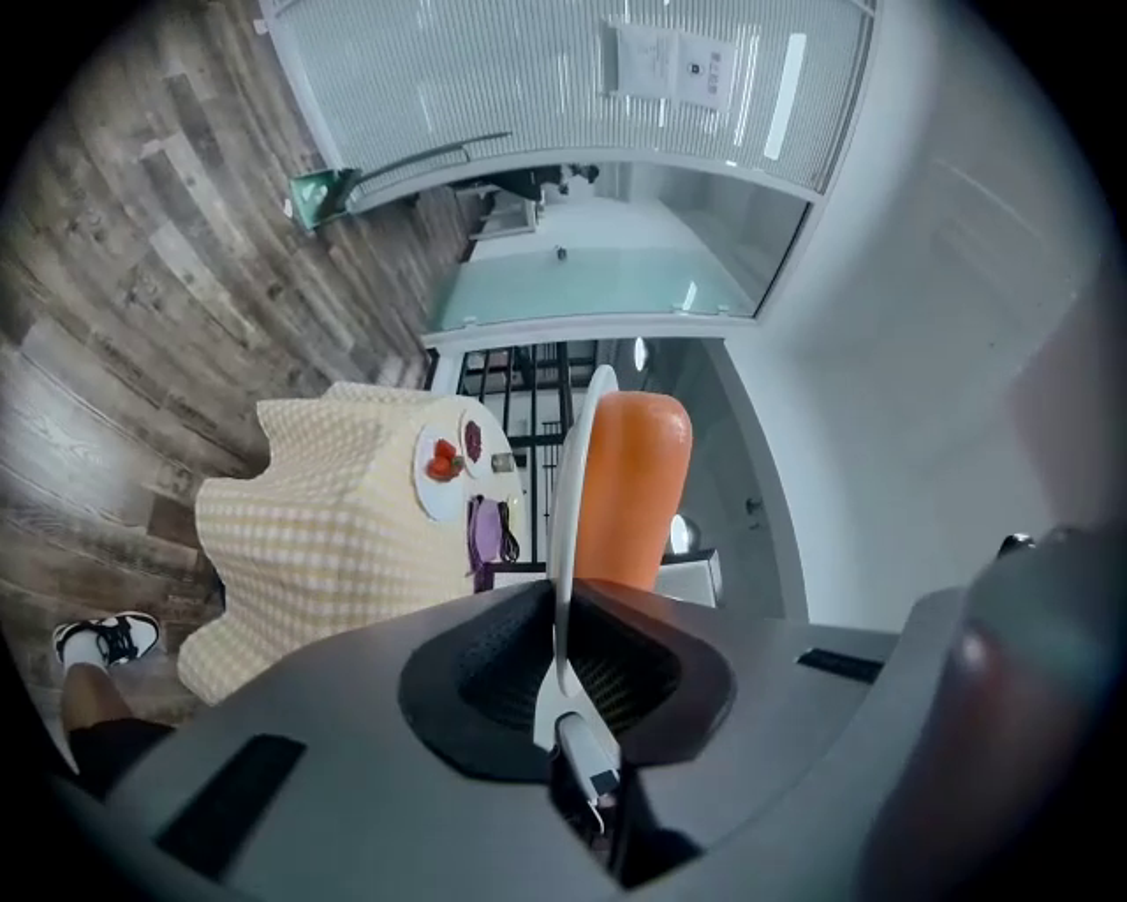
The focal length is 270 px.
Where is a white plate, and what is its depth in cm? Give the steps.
Pixel: (483, 467)
Endpoints: (466, 409), (479, 479)
Size in pixels = sqrt((479 - 466)^2 + (479 - 409)^2) = 71 px
Actual size ≈ 14.4 cm
Distance from the camera = focal length * actual size / size in pixels = 270 * 14.4 / 71 = 54.8 cm
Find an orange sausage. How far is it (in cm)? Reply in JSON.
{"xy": [640, 450], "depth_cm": 10.4}
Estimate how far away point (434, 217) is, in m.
1.517
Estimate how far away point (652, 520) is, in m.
0.112
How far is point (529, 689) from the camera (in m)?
0.078
